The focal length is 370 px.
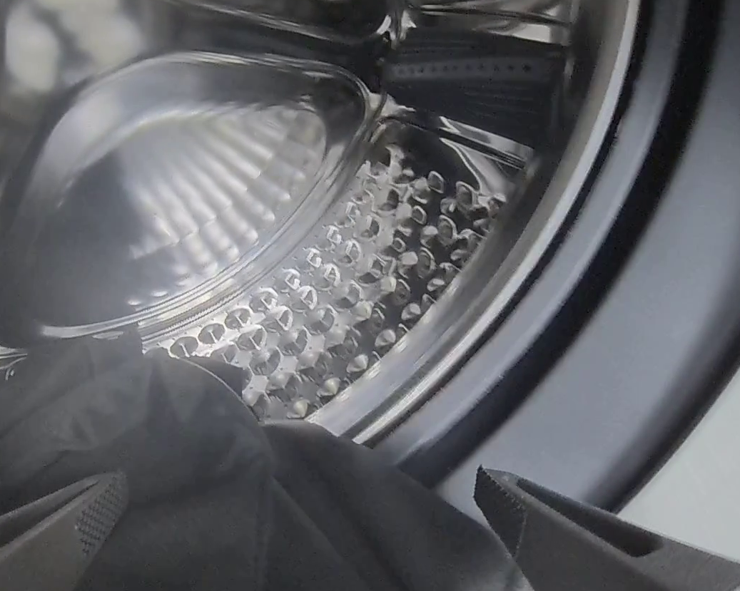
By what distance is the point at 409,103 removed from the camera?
0.275 metres

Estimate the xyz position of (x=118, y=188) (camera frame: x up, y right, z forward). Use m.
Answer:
(0.075, -0.171, 0.211)

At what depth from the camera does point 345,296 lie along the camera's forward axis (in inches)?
11.60

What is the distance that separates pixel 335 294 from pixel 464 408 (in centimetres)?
18.7

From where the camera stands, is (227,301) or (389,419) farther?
(227,301)

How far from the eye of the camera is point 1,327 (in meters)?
0.191

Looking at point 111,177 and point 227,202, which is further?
point 227,202

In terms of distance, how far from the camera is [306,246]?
33.8 centimetres

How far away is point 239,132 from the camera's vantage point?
257 mm

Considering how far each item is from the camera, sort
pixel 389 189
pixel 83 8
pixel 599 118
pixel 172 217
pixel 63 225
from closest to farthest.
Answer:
pixel 599 118 < pixel 83 8 < pixel 63 225 < pixel 172 217 < pixel 389 189

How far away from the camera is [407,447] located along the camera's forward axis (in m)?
0.129

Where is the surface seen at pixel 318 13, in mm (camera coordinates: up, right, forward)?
(213, -30, 236)

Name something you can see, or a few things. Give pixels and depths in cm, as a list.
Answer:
- drum (180, 170): 24.2 cm

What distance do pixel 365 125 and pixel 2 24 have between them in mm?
285

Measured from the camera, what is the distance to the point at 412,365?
0.149 metres

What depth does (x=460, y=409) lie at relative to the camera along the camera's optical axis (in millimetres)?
129

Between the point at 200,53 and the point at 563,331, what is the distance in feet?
0.787

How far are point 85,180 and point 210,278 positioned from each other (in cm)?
14.4
